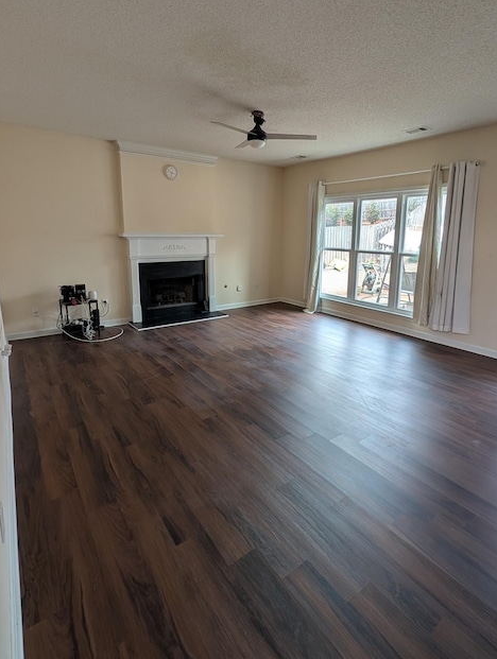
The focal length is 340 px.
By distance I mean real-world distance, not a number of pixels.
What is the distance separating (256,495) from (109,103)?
11.8 feet

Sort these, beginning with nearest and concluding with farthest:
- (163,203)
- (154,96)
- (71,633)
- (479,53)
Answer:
1. (71,633)
2. (479,53)
3. (154,96)
4. (163,203)

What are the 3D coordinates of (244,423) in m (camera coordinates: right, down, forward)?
(-0.01, 0.67, 2.66)

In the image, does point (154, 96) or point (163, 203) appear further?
point (163, 203)

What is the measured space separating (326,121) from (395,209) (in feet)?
5.99

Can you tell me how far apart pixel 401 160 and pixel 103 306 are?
478 cm

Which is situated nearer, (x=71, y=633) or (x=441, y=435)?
(x=71, y=633)

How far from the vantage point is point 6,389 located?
9.56 feet

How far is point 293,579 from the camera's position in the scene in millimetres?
1562

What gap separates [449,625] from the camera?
1.38m

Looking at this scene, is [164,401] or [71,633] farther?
[164,401]

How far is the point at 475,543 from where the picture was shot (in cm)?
168

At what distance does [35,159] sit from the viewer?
416 cm

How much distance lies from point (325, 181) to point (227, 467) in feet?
15.9

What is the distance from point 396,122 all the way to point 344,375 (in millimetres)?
2839

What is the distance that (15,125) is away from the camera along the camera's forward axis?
3956 mm

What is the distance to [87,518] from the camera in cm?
190

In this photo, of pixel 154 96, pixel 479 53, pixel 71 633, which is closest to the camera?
pixel 71 633

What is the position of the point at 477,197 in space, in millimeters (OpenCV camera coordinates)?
(2706, -1572, 3620)

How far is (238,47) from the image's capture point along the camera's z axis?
2.04 meters

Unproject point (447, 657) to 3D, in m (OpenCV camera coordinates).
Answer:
(0.70, 1.12, 1.29)

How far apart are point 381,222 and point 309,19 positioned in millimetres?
3561

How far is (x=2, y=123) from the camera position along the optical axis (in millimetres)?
3905
